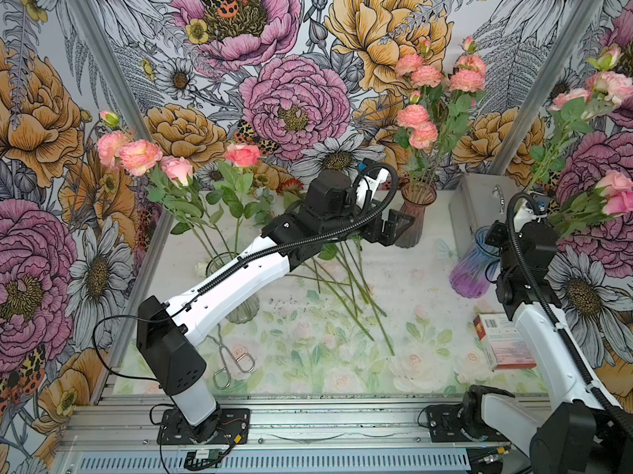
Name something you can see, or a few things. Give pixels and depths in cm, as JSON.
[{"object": "grey metal box", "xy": [476, 201], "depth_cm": 100.1}, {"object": "dark pink glass vase", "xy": [416, 195], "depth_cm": 98.3}]
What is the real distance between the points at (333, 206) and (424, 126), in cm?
41.3
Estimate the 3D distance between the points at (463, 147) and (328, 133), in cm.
46.9
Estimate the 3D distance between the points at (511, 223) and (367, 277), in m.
0.532
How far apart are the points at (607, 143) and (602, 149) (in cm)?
1.7
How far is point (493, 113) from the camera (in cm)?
103.4
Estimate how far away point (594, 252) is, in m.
0.798
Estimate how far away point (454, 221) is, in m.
1.147
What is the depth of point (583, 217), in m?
0.678
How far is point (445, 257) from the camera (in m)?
1.063
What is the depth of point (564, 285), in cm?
89.2
